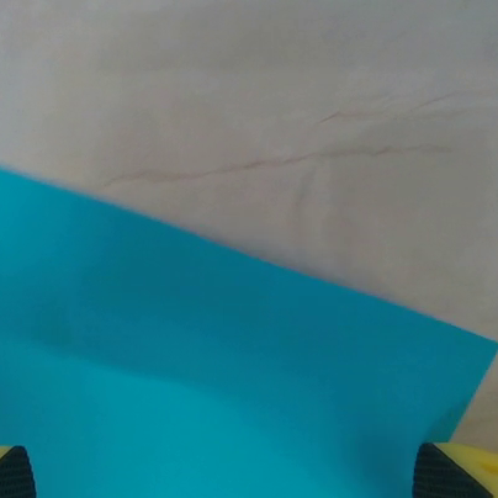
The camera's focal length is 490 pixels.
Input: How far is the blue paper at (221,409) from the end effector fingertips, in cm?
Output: 1.5 cm
